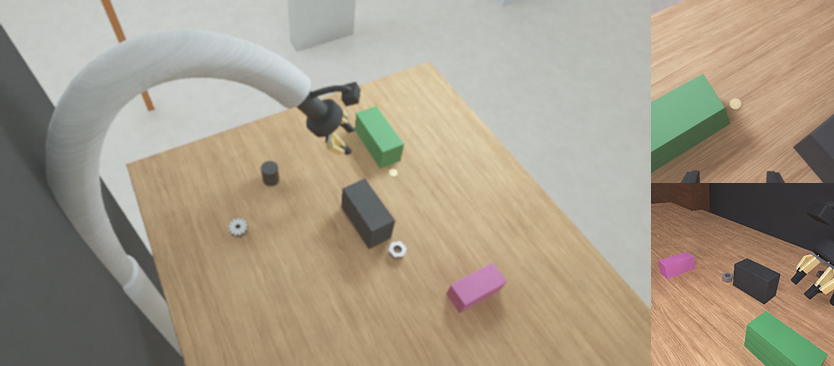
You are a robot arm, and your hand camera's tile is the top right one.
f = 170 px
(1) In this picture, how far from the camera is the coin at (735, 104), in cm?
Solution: I'd say 26.7 cm.
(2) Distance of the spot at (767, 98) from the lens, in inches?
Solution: Looks like 10.7 in.
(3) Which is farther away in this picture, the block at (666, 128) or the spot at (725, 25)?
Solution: the spot at (725, 25)
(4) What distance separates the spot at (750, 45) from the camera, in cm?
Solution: I'd estimate 32.3 cm.
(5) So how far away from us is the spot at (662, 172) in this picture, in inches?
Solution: Roughly 8.9 in.
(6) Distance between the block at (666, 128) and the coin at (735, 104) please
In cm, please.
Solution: That's roughly 11.1 cm.
